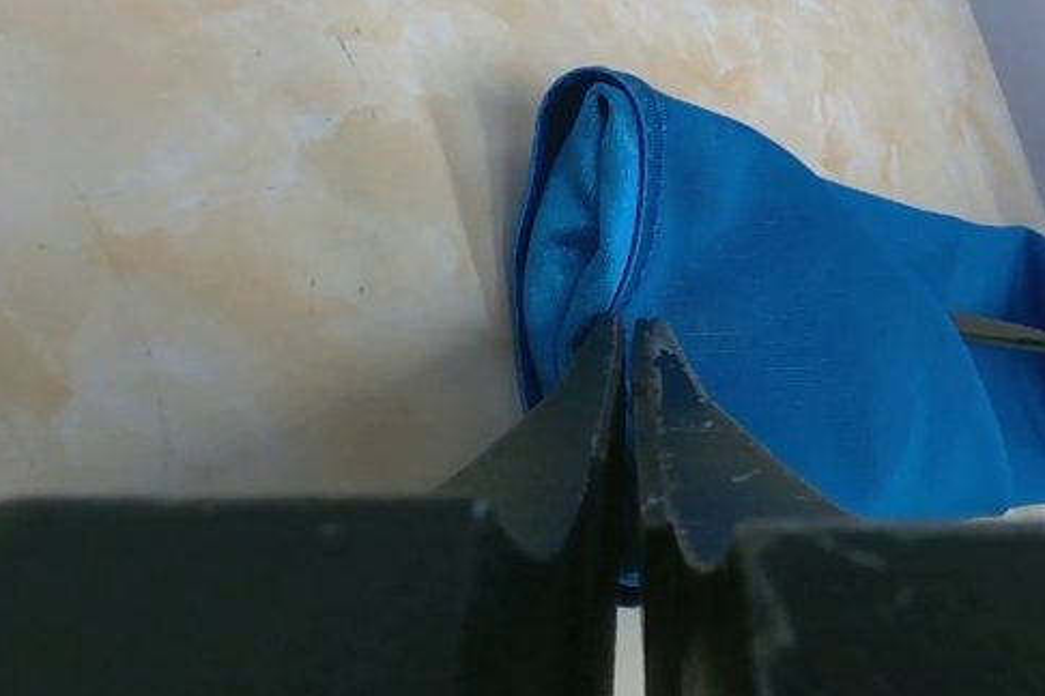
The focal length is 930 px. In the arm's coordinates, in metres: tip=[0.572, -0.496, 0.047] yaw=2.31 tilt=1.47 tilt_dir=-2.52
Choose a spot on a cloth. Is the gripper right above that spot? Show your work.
Cloth: at (807, 280)
Going straight down, the gripper lands at: (560, 366)
Offset right in the image: about 0.046 m
Offset up in the image: about 0.026 m
Image right, in the arm's axes = (cos(yaw), sin(yaw)) = (cos(2.31), sin(2.31)) = (-0.674, 0.739)
Image up, in the arm's axes = (-sin(yaw), cos(yaw)) = (-0.739, -0.674)
Move = offset right * image right + offset up * image up = 0.046 * (-0.674, 0.739) + 0.026 * (-0.739, -0.674) = (-0.050, 0.016) m
New position = tip + move = (0.572, -0.496) + (-0.050, 0.016) = (0.522, -0.480) m
Length of the move = sqrt((-0.050)^2 + 0.016^2) = 0.052 m
Lined up (within 0.02 m)? 0.052 >= 0.02, so no
